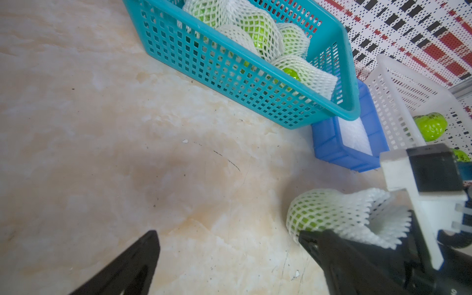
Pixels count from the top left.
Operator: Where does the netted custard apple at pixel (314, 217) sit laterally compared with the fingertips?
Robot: Right 8.6 cm.
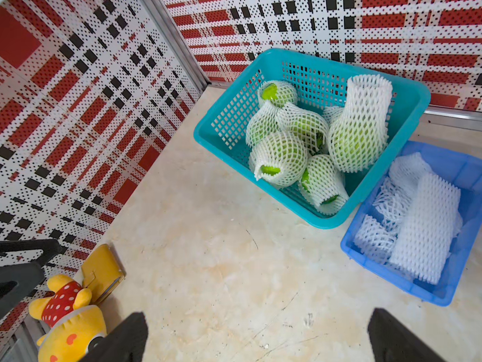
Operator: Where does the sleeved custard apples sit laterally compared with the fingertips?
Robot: Right 3.8 cm.
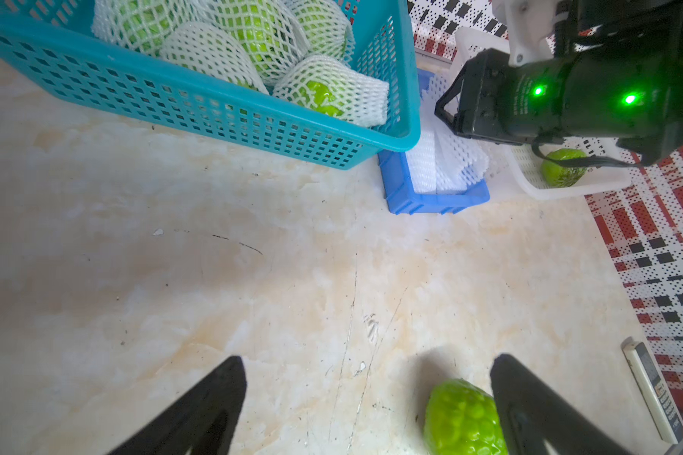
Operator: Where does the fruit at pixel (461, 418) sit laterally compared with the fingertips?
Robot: Right 8.2 cm.
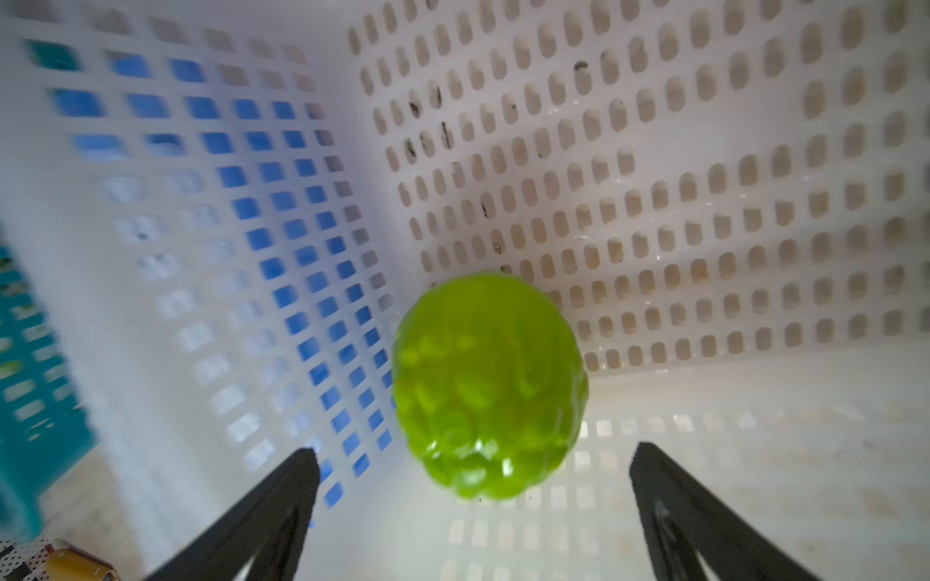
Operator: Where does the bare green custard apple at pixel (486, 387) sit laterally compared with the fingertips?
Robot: Right 0.5 cm.
